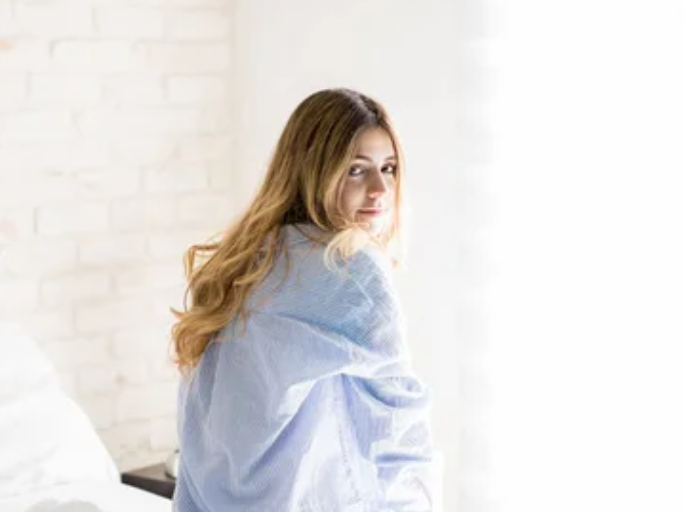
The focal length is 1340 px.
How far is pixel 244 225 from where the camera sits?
7.42 feet

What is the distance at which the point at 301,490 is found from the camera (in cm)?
212

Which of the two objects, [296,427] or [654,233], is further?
[654,233]

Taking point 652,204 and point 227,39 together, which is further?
point 227,39

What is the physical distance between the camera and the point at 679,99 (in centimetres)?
282

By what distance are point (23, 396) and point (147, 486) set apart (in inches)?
17.1

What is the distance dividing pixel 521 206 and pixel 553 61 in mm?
338

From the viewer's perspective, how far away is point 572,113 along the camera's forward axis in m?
3.00

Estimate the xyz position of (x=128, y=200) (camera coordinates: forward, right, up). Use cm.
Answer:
(341, -54, 14)

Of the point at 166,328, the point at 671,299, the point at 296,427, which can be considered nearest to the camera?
the point at 296,427

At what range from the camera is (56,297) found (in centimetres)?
326

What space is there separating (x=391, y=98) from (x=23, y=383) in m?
1.15

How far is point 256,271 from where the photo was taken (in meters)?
2.18

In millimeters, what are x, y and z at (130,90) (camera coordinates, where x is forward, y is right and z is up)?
(3407, -537, 420)

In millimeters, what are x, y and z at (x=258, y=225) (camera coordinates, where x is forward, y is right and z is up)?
(2243, -140, 51)

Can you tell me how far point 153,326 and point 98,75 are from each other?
2.18 ft

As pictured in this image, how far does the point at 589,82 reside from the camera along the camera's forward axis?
2.97 meters

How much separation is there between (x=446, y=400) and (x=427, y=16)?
0.96 meters

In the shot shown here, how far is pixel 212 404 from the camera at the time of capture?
7.12 feet

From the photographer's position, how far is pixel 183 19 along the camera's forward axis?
3.54 m

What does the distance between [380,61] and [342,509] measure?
1566 millimetres

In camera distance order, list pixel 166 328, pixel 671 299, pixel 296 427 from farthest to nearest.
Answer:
1. pixel 166 328
2. pixel 671 299
3. pixel 296 427

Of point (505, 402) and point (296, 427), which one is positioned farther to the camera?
point (505, 402)
